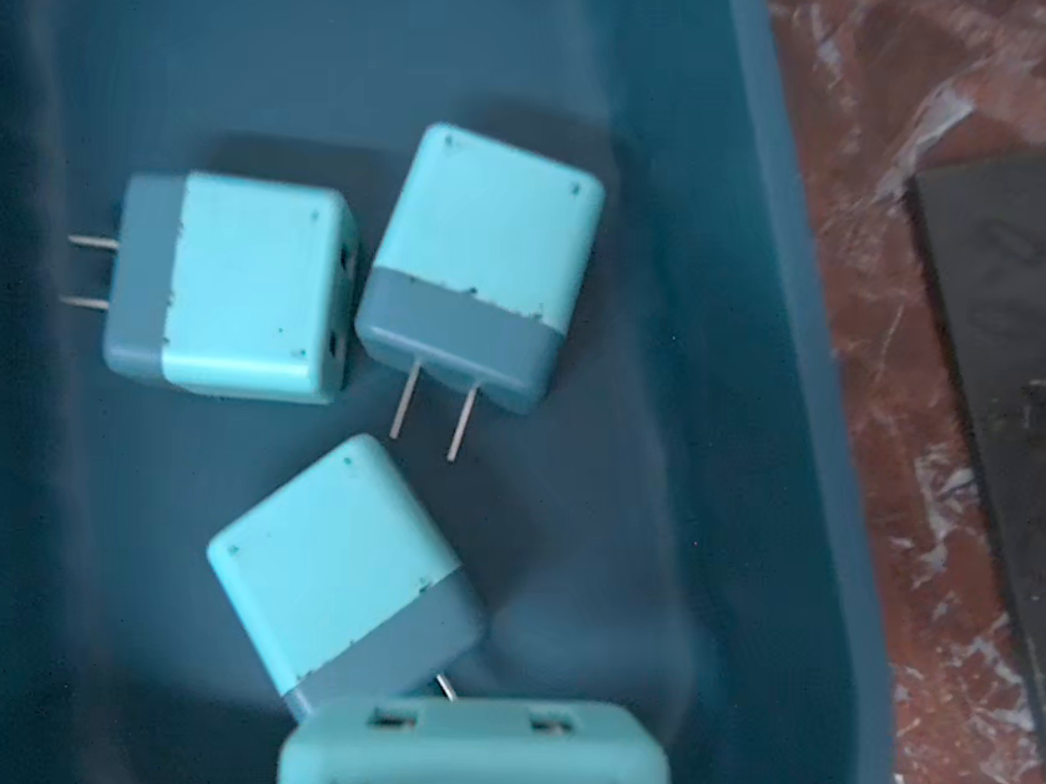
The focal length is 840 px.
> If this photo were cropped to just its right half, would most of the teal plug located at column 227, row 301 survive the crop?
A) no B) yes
A
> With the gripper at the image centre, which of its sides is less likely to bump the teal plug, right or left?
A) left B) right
B
